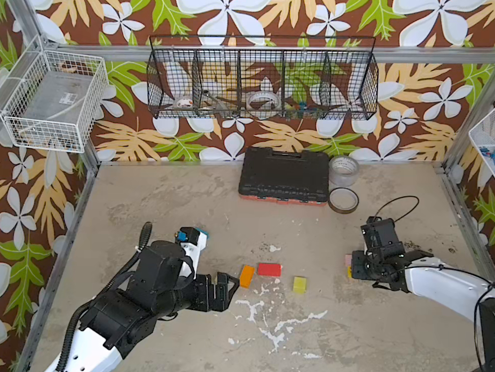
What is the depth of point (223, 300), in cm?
65.1
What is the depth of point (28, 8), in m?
0.864
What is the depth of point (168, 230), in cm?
106.7
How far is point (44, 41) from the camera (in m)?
0.919
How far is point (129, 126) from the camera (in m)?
1.150
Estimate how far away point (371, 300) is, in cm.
93.2
